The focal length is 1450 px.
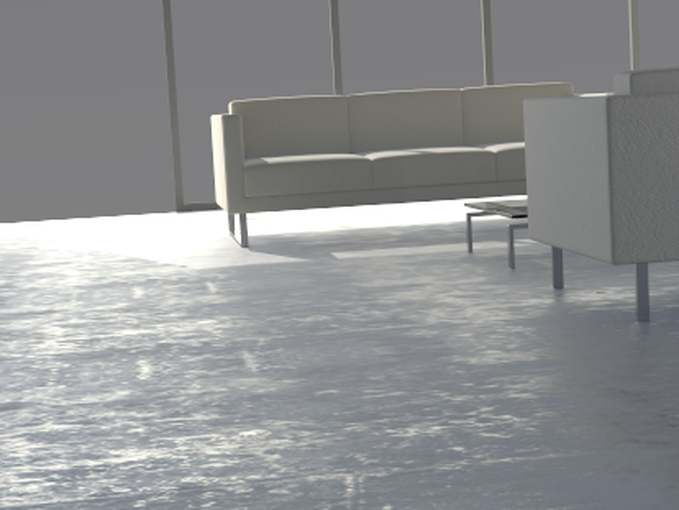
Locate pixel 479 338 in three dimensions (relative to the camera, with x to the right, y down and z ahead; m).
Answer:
(0.36, 0.21, 3.70)

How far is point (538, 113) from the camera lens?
4357mm

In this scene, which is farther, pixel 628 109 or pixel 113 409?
pixel 628 109

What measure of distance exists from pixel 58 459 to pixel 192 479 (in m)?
0.32

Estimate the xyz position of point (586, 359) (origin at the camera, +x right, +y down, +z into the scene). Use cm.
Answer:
(56, 24, 333)

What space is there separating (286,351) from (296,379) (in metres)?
0.38

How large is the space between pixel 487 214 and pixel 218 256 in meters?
1.16

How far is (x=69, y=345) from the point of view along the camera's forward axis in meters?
3.95

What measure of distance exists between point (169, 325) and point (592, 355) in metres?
1.36

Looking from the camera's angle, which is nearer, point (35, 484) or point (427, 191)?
point (35, 484)

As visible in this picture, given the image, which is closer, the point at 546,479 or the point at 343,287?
the point at 546,479

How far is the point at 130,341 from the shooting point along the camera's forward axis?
13.0ft

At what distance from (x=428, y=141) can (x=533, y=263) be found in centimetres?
197

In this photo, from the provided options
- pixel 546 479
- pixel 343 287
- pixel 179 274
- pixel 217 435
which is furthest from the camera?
pixel 179 274

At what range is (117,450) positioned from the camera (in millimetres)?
2681

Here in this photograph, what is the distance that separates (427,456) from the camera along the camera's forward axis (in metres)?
2.51

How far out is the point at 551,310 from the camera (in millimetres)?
4102

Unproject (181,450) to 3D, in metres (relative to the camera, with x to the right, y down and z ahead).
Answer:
(-0.29, 0.36, 2.65)

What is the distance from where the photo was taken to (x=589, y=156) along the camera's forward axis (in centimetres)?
391

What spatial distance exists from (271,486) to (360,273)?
9.57 feet

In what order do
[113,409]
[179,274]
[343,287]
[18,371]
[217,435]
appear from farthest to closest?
[179,274] > [343,287] > [18,371] > [113,409] > [217,435]

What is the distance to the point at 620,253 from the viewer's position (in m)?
3.78

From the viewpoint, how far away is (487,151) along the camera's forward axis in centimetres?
658
